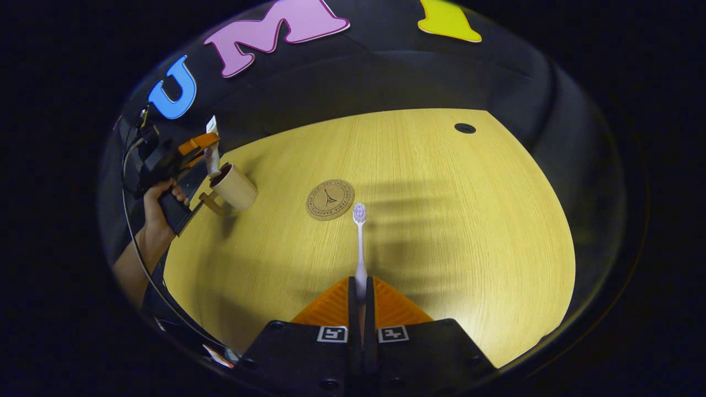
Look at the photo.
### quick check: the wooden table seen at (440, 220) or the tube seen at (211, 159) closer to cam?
wooden table

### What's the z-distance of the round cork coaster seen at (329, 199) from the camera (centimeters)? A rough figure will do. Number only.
31

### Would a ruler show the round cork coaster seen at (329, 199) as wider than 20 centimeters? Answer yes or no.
No

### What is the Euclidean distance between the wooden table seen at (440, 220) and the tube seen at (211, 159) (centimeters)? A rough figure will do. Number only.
44

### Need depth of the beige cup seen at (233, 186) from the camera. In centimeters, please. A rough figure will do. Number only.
31

